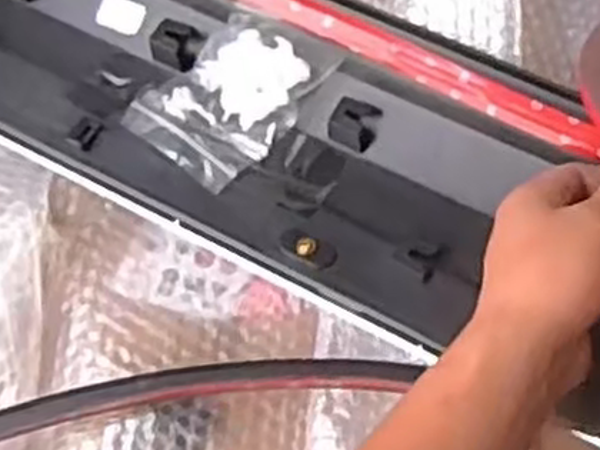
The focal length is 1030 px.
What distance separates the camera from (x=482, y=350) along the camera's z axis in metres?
0.397

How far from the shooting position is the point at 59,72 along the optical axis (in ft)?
2.071

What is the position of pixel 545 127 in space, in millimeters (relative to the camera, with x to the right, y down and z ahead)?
(130, -51, 530)

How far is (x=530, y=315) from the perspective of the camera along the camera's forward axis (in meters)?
0.403

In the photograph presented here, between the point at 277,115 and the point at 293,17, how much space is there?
5.6cm

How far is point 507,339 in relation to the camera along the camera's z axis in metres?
0.396

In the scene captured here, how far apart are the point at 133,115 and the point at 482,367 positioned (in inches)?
11.61

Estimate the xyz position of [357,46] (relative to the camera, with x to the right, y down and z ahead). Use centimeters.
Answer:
(3.3, -10.0, 57.0)

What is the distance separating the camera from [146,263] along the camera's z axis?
1.986 feet

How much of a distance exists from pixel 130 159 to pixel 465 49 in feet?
0.645

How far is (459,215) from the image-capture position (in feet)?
1.791

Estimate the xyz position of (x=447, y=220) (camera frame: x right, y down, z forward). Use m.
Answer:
(0.080, -0.002, 0.546)

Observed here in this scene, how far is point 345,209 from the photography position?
1.839 ft

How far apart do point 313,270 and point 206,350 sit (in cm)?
7.3

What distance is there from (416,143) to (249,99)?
0.101 metres

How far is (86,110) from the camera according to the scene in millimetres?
613

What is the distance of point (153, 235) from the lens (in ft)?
2.011
